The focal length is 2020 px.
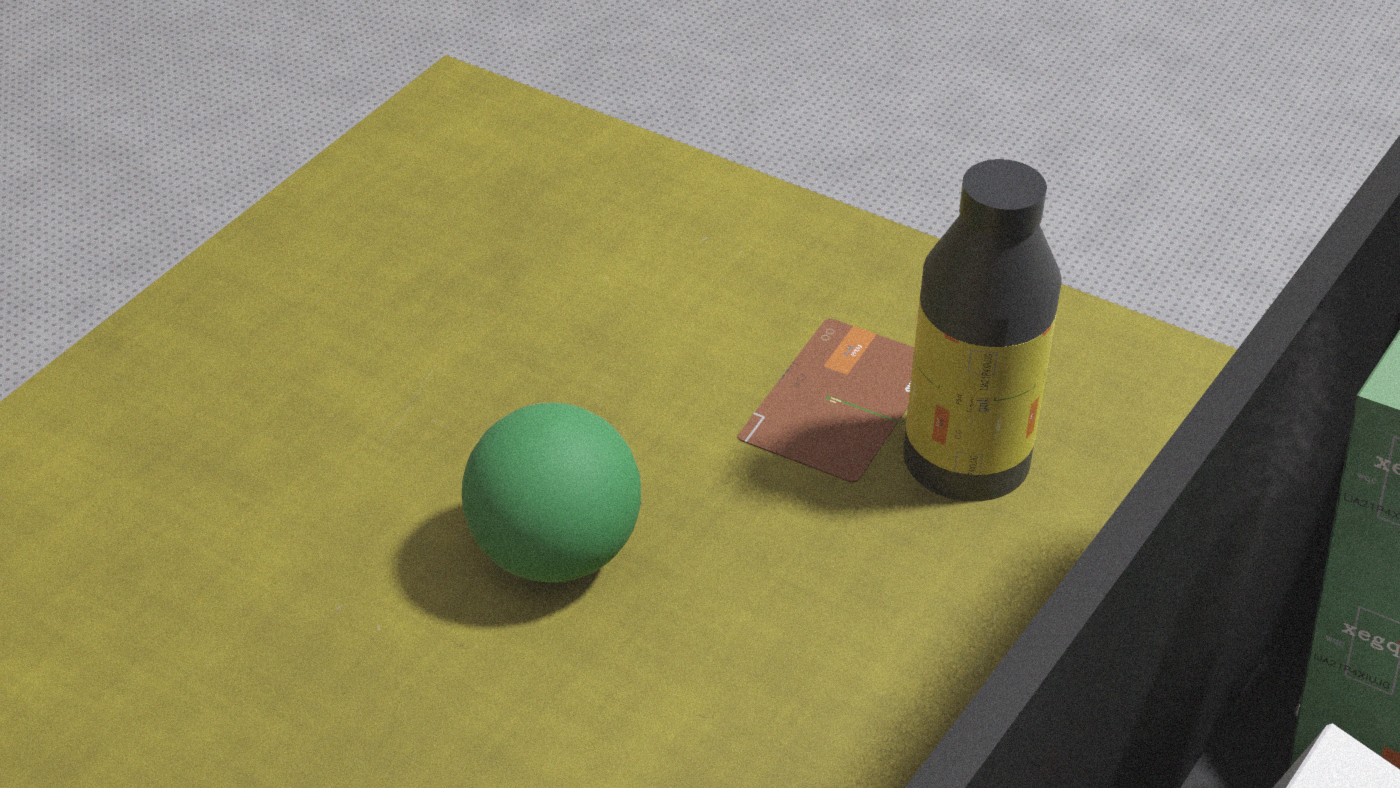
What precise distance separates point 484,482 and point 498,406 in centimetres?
11.0

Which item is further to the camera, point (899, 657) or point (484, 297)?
point (484, 297)

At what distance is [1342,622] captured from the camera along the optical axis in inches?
22.56

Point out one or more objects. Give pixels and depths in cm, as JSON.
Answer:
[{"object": "bottle", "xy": [983, 338], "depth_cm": 73.9}]

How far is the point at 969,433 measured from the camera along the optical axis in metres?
0.77

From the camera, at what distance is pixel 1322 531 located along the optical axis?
0.73m

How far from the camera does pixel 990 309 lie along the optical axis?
73.2 centimetres

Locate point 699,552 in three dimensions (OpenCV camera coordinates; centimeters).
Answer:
(0.0, 6.1, 77.6)

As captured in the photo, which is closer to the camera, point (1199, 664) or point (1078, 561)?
point (1078, 561)

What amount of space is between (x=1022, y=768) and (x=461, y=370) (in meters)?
0.43

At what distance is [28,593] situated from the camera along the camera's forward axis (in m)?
0.76

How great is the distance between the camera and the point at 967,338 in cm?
74.2

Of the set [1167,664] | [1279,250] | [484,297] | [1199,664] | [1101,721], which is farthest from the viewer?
[1279,250]

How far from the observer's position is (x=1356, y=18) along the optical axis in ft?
8.26

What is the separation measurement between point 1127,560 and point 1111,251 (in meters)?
1.74

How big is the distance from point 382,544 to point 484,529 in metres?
0.07

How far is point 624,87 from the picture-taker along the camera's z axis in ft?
7.84

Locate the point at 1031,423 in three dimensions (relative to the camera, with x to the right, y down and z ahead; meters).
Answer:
(0.128, 0.011, 0.781)
